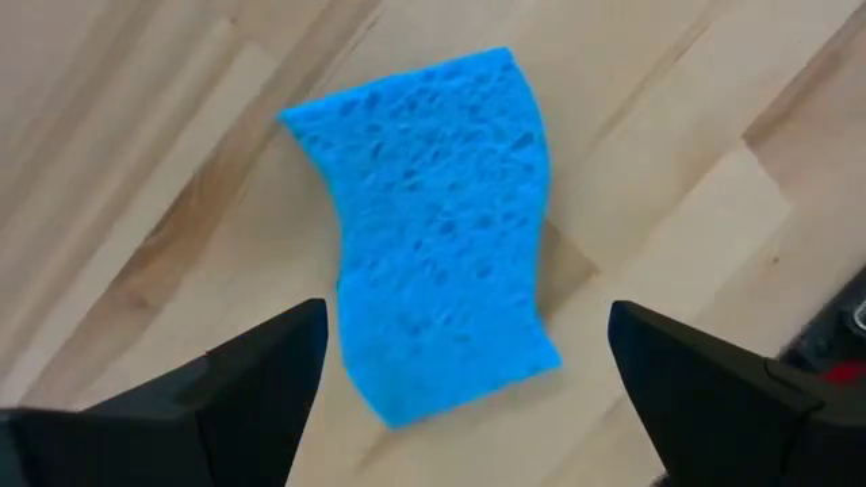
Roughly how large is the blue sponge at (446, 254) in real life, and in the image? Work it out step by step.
Physical span: about 10.7 cm
Endpoints: (399, 73), (484, 396)
Span in pixels = sqrt((484 - 399)^2 + (396 - 73)^2) = 334 px
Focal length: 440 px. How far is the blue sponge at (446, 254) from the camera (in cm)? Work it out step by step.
Distance = focal length * physical span / span in pixels = 440 * 10.7 / 334 = 14.1 cm
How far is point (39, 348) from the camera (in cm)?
13.0
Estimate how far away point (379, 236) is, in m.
0.13
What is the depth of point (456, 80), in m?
0.12
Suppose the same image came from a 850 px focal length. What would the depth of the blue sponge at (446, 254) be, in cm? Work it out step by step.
Distance = focal length * physical span / span in pixels = 850 * 10.7 / 334 = 27.2 cm
